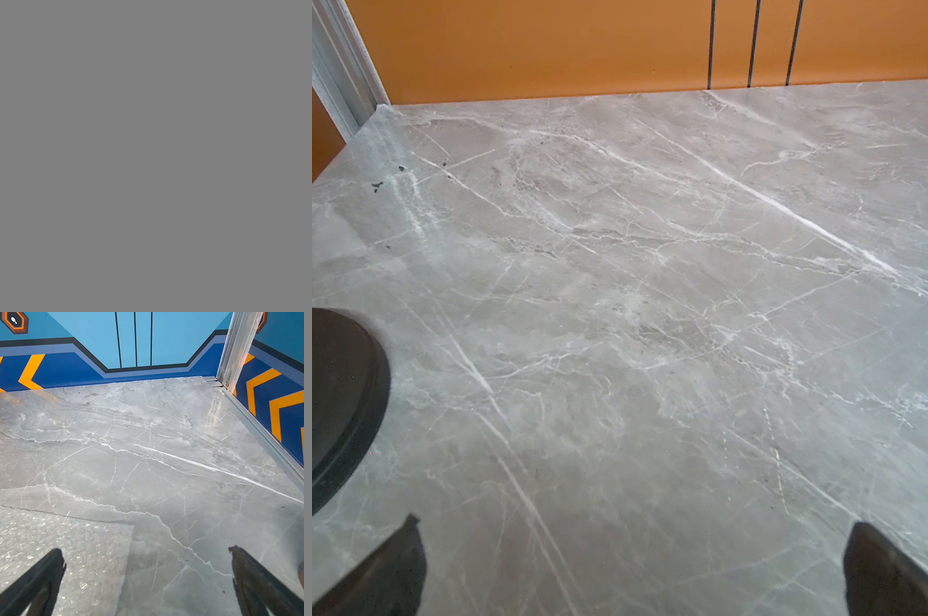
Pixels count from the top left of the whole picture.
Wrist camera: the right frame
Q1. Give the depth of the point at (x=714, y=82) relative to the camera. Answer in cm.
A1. Roughly 40.9 cm.

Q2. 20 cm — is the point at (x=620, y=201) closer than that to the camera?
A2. no

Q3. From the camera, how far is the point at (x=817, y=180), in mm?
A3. Looks like 280 mm.

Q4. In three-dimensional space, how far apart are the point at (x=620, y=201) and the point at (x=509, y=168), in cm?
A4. Around 9.5 cm, point to point.

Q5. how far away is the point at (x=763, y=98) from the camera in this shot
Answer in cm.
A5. I'd estimate 35.6 cm.

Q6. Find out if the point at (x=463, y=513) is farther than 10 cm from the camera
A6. yes

